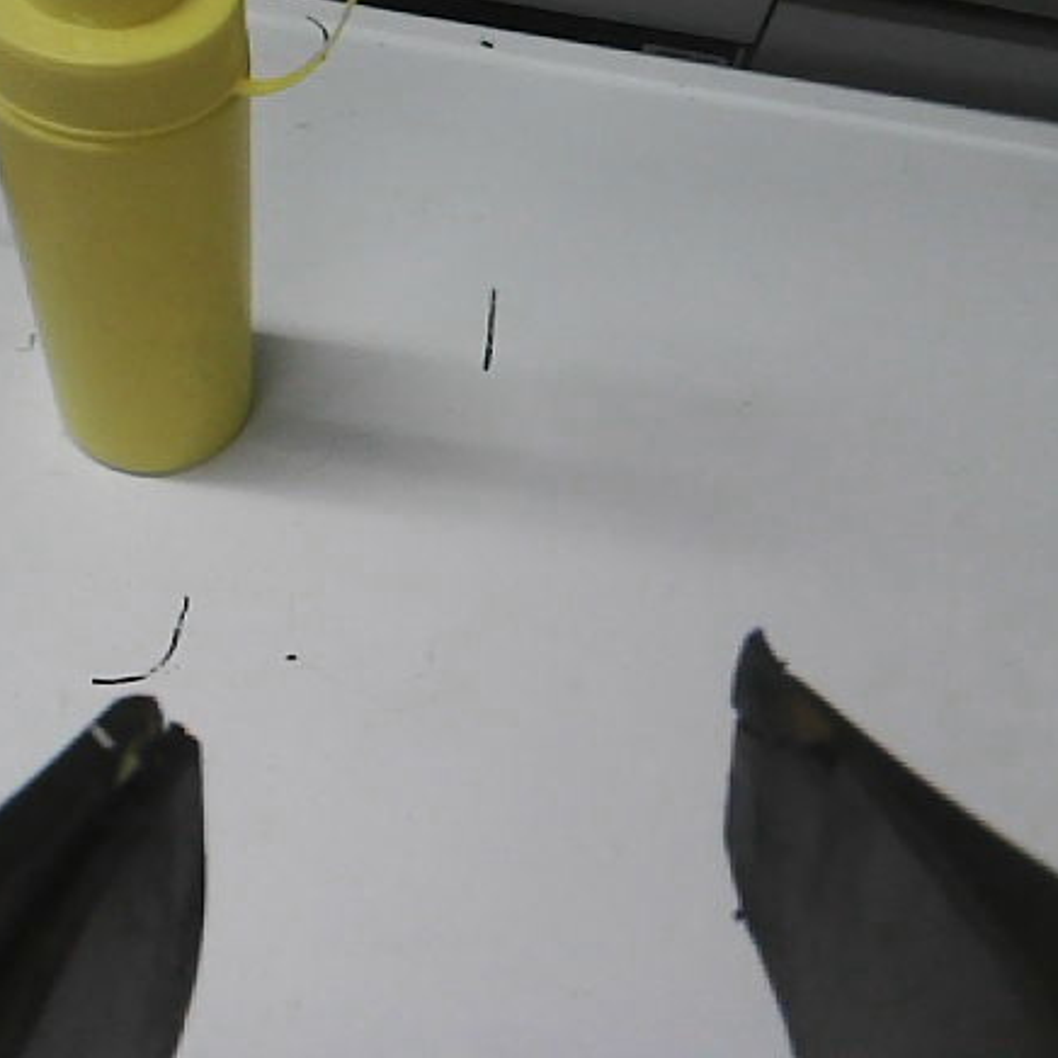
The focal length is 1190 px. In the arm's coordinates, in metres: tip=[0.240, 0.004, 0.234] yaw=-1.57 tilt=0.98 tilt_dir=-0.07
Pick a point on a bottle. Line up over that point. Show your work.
Bottle: at (129, 195)
Going straight down, the gripper lands: below the picture
Error right in the picture ≈ -0.065 m
Error up in the picture ≈ 0.166 m
Picture right, in the arm's axes = (cos(yaw), sin(yaw)) = (cos(-1.57), sin(-1.57)) = (0.001, -1.000)
Picture up, in the arm's axes = (-sin(yaw), cos(yaw)) = (1.000, 0.001)
Move = error right × picture right + error up × picture up = -0.065 × (0.001, -1.000) + 0.166 × (1.000, 0.001) = (0.166, 0.065) m
New position = tip + move = (0.240, 0.004) + (0.166, 0.065) = (0.406, 0.069) m
Distance to move = √(0.166² + 0.065²) = 0.178 m
Lined up before the move (within 0.02 m)? 0.178 ≥ 0.02, so no
